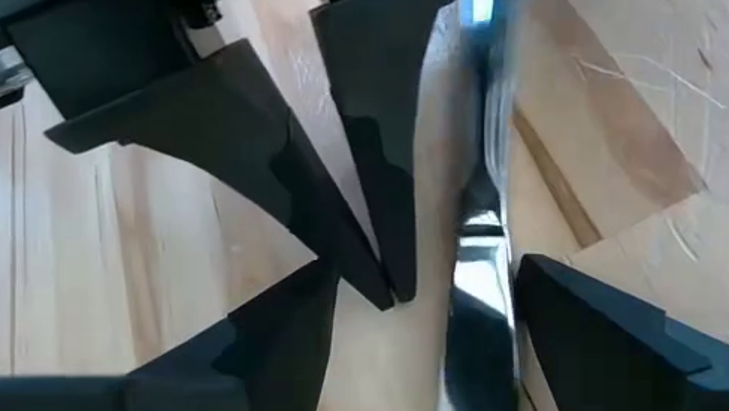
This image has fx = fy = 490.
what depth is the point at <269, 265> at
about 14.3 cm
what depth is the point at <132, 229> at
about 18.2 cm
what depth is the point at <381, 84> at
about 8.7 cm
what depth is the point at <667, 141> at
about 9.4 cm
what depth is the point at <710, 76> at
about 9.2 cm
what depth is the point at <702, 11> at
about 9.5 cm
